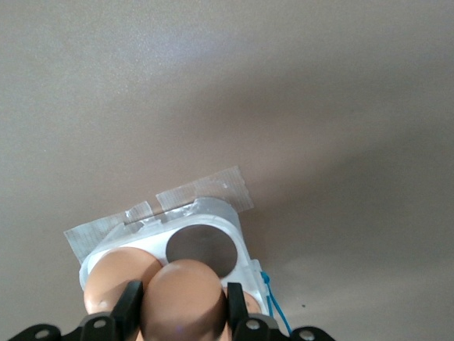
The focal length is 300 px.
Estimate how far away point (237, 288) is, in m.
0.147
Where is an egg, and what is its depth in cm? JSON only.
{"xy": [184, 304], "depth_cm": 13.5}
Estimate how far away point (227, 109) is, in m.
0.178
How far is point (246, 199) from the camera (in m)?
0.197
